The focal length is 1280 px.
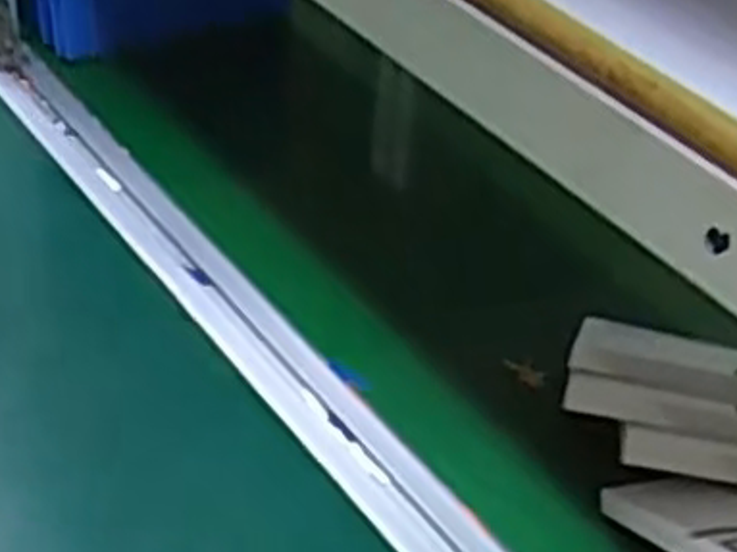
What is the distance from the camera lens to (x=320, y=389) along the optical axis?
624 mm

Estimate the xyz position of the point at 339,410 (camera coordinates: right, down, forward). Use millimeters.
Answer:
(-14, 66, 614)

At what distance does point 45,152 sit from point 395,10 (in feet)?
1.232

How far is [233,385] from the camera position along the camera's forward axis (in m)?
0.626

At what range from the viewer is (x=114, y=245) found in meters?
0.739

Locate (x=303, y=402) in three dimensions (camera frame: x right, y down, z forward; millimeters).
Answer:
(-32, 62, 619)

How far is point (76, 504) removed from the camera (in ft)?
1.830

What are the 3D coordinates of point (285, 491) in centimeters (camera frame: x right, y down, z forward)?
(-3.7, 9.5, 55.7)

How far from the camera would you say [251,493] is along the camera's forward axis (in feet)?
1.808

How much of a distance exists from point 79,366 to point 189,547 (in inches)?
6.50

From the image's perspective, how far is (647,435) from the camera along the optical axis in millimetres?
563

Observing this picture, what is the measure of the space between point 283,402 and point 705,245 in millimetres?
271

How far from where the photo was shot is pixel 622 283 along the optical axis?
2.428 feet

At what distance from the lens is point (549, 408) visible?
64.7 centimetres

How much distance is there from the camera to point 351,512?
55.7 centimetres
